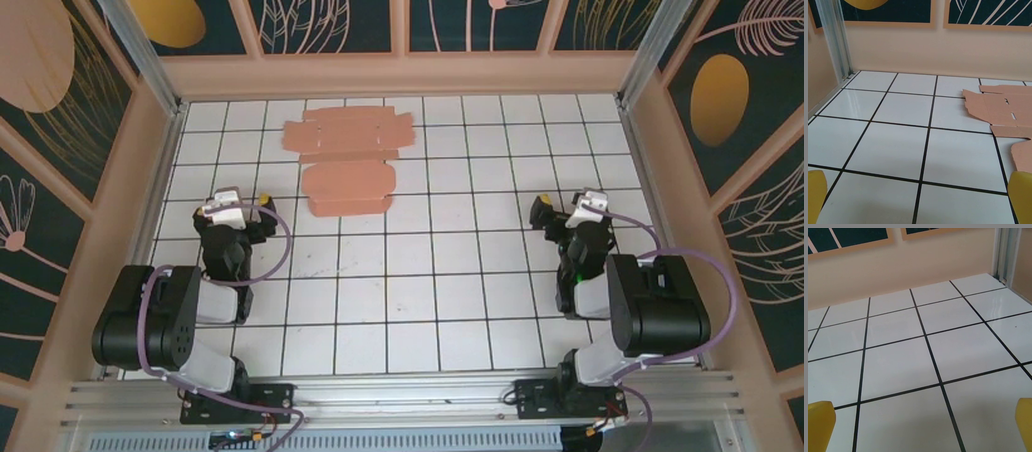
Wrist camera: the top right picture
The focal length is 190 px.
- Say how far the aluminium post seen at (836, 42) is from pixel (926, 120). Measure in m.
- Somewhere around 0.326 m.
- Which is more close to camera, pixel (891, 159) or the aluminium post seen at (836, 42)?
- Pixel (891, 159) is nearer.
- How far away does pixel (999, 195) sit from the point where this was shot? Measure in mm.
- 205 mm, roughly.
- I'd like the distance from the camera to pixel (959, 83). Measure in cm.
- Close to 42.6 cm.
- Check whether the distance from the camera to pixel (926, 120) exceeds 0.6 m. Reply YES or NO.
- NO
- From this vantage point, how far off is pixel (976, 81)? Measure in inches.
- Pixel (976, 81) sits about 17.0 in away.
